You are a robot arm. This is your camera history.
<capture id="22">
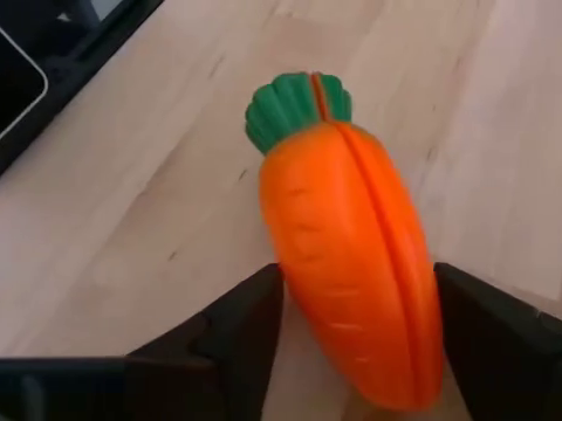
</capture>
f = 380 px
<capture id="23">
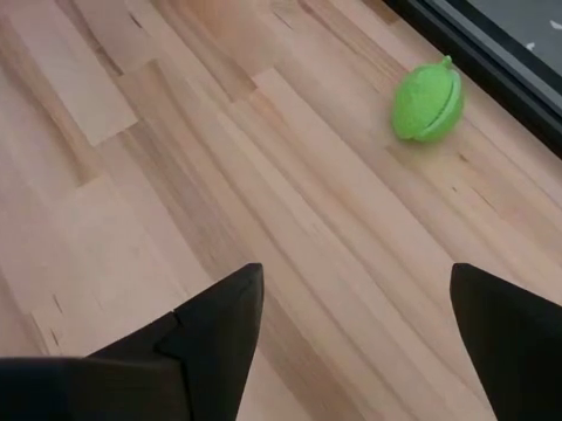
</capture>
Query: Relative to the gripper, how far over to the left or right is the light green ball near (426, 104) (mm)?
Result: Right by 62 mm.
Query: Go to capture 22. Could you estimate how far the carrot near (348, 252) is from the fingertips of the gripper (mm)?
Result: 29 mm.
